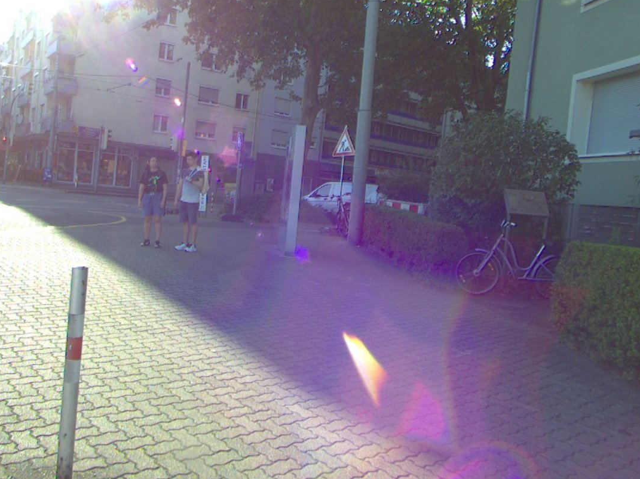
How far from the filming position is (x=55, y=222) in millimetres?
13025

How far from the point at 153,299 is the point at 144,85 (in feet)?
133

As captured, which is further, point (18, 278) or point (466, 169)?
point (466, 169)

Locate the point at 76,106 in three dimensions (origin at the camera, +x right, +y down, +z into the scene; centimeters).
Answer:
(-1775, -934, 4067)

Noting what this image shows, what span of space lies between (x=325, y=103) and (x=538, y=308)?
1679 centimetres

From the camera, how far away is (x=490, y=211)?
32.9 ft

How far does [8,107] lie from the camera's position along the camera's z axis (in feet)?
202

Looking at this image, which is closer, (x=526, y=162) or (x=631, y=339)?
(x=631, y=339)

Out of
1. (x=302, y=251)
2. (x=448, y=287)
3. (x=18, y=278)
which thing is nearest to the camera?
(x=18, y=278)

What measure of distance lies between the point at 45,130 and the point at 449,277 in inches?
1545

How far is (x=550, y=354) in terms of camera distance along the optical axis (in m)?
6.05

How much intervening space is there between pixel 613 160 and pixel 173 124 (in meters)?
38.8

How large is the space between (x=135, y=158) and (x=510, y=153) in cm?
3811

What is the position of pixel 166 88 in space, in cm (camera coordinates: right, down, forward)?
(-1207, -1145, 4476)

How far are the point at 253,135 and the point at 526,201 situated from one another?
138 ft

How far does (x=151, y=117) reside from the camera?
44172mm

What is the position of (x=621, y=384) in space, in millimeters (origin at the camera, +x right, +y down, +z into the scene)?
(2464, 1151, 5351)

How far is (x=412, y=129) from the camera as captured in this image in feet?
223

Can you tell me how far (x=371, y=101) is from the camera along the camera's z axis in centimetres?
1403

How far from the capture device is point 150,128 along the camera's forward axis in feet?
145

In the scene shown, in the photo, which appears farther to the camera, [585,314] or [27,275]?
[27,275]

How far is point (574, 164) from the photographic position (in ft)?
32.3

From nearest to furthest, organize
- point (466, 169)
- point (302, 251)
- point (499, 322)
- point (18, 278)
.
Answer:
point (18, 278)
point (499, 322)
point (466, 169)
point (302, 251)
